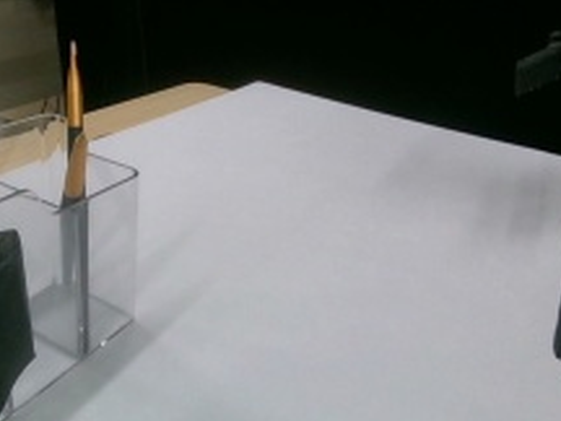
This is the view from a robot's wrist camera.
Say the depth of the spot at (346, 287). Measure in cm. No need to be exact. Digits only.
35
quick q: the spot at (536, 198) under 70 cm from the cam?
Yes
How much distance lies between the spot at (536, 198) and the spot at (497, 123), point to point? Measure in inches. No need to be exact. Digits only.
33
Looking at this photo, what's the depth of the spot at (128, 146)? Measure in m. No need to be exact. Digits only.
0.51
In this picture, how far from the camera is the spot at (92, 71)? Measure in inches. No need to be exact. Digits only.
59
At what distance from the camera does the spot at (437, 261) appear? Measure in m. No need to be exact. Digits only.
0.39
